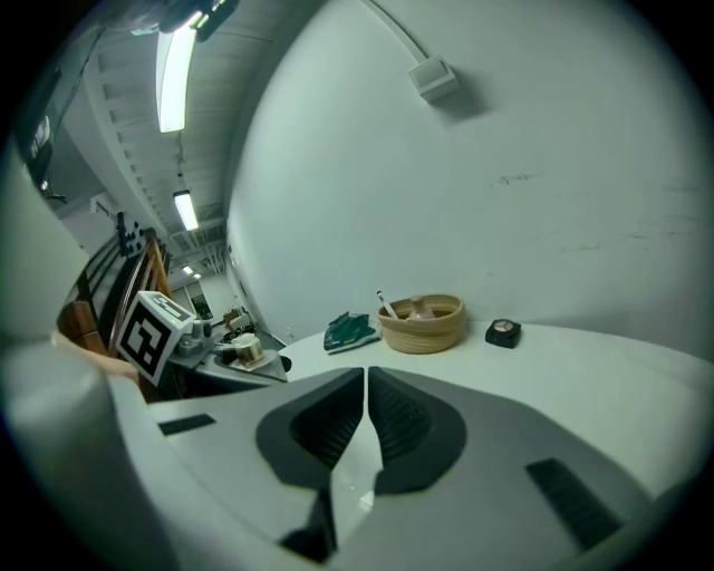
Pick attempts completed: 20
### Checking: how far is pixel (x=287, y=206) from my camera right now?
around 80.4 centimetres

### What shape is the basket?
The basket is round.

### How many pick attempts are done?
20 pick attempts have been completed.

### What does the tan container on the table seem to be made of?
It seems to be made of a woven or coiled natural fibre.

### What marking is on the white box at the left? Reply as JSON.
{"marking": "black and white square fiducial pattern"}

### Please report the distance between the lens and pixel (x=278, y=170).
around 75.1 centimetres

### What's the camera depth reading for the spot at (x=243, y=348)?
around 16.0 centimetres

